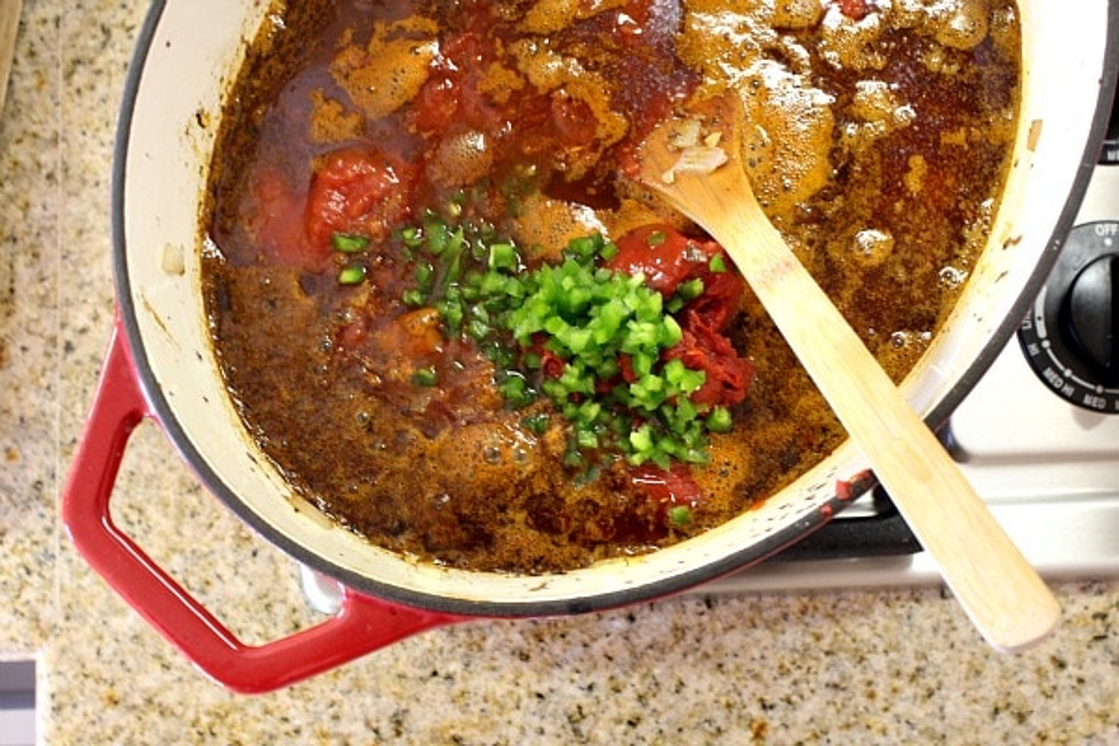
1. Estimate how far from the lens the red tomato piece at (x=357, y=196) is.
roughly 77.2 cm
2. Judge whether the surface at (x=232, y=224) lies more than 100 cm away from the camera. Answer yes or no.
no
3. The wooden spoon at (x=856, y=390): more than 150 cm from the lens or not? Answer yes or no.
no
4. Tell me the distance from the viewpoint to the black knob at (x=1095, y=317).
roughly 74.4 cm
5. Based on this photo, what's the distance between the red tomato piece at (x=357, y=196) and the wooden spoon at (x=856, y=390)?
roughly 24.3 cm
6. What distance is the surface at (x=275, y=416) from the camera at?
roughly 76.9 cm
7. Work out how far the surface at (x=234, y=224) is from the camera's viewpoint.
roughly 77.8 cm
